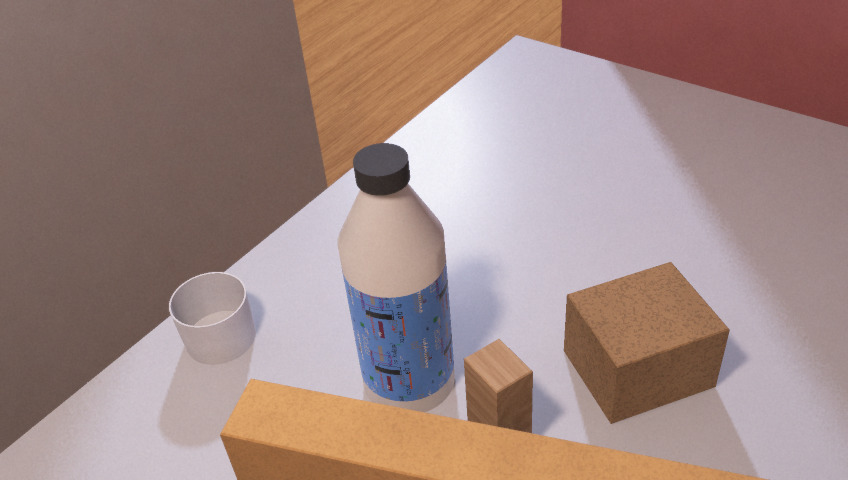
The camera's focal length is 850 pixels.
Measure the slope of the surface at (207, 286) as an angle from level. Approximately 88°.
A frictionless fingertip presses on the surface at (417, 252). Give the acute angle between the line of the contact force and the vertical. Approximately 64°.
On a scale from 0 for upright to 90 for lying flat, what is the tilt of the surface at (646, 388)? Approximately 0°.
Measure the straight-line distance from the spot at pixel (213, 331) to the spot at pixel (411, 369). Approximately 14.6cm.
